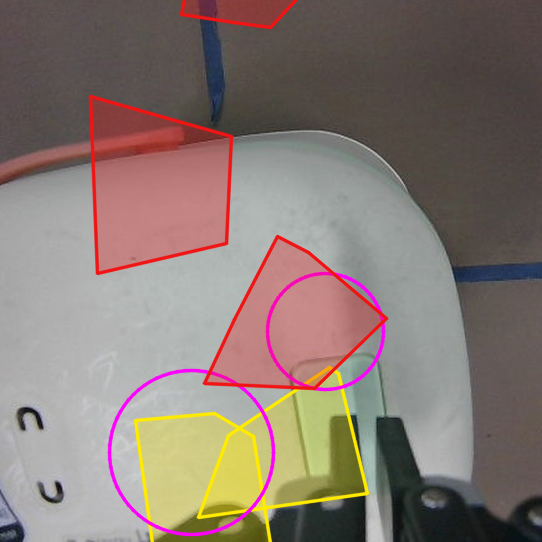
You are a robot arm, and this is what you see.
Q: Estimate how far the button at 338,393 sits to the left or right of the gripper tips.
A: left 0.7 cm
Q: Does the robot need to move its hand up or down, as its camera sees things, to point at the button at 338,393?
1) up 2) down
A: 1) up
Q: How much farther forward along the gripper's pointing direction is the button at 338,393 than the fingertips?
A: 0.6 cm
